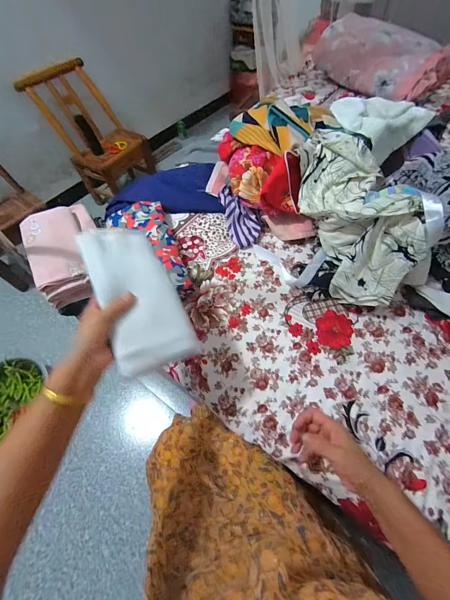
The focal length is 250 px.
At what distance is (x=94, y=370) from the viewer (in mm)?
331

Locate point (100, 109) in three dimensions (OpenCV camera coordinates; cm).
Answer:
(-65.9, -100.8, 134.2)

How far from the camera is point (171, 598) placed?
371 millimetres

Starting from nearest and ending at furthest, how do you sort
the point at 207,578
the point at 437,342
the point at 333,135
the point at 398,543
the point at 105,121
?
the point at 398,543, the point at 207,578, the point at 437,342, the point at 333,135, the point at 105,121

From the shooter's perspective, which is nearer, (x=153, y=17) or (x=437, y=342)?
(x=437, y=342)

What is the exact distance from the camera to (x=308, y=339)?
1.735ft

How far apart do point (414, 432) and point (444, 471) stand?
0.059m

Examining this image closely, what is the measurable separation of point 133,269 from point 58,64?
1.463 m

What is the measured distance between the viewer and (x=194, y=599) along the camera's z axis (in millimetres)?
343

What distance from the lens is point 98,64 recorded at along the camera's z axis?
71.12 inches

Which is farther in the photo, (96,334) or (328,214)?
(328,214)

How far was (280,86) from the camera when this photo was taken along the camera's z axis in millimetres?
1162

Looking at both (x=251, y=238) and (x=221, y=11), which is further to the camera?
(x=221, y=11)

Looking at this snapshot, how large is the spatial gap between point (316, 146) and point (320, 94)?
0.703m

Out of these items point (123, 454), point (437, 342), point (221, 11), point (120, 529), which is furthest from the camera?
point (221, 11)

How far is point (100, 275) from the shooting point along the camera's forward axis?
37.5 centimetres

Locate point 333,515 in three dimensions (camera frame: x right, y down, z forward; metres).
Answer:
(0.213, 0.424, 0.498)

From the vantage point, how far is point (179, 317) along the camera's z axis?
0.388 metres

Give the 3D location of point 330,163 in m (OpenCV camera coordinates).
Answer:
(0.244, -0.315, 0.587)

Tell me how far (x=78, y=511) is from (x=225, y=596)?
2.272 ft

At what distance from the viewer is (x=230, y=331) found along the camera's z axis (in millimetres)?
546

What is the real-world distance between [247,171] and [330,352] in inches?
18.25

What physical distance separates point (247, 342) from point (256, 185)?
0.383m
